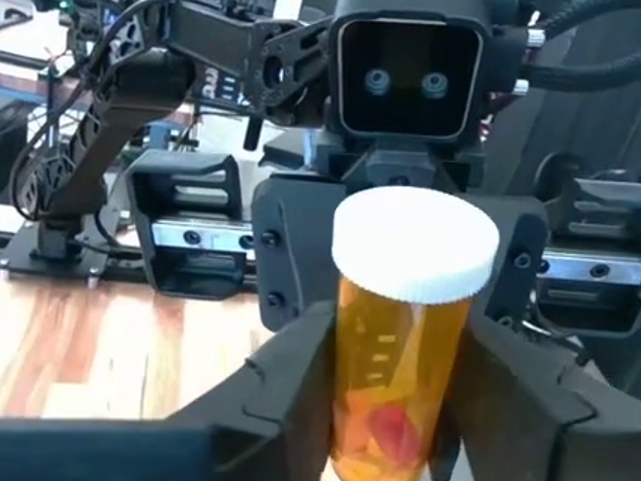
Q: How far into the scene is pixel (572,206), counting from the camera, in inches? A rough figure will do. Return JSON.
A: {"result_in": 6}
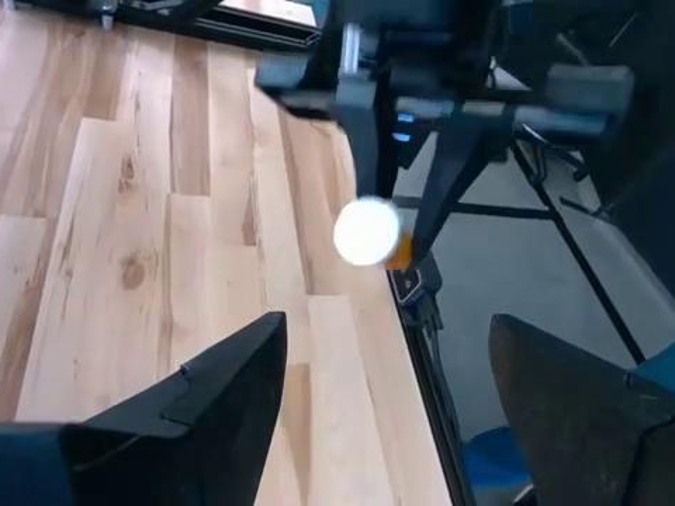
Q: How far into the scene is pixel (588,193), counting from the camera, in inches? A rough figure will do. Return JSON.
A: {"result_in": 93}
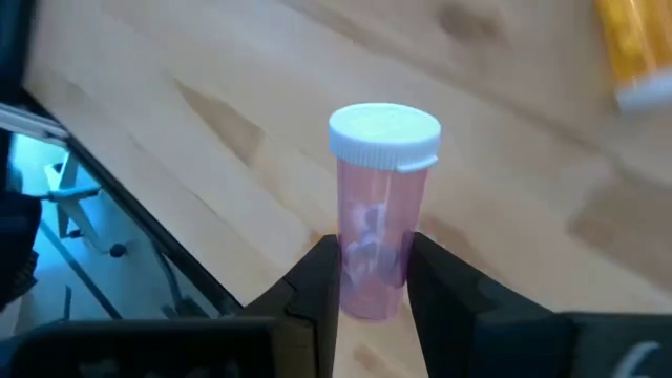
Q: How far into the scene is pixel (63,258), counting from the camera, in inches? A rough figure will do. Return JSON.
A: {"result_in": 79}
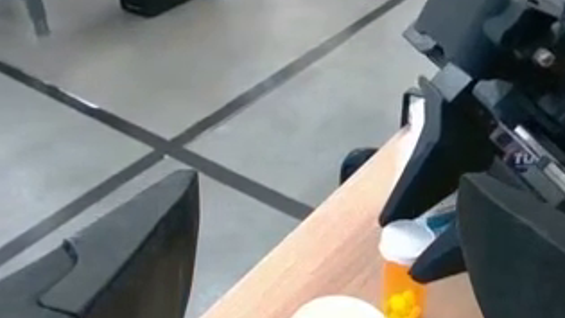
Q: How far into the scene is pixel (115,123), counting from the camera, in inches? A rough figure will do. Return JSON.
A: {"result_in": 94}
